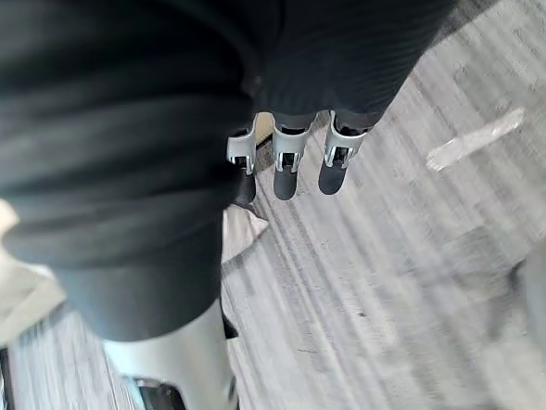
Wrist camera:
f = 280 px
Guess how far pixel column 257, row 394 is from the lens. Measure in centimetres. about 70.1 centimetres
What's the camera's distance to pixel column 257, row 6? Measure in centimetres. about 5.1 centimetres
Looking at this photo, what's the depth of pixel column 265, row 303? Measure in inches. about 28.4 inches
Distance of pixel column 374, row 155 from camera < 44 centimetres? nope
